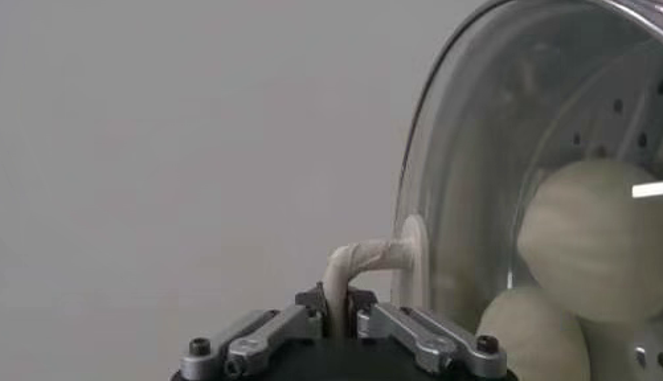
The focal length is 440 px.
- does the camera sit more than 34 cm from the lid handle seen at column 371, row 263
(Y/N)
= N.
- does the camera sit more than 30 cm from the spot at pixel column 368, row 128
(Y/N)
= Y.
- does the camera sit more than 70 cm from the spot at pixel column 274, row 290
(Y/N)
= N.
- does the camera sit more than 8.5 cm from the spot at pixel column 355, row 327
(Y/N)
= Y.
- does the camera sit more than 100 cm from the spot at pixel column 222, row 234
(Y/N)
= N.
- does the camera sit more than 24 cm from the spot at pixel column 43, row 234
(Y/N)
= Y.
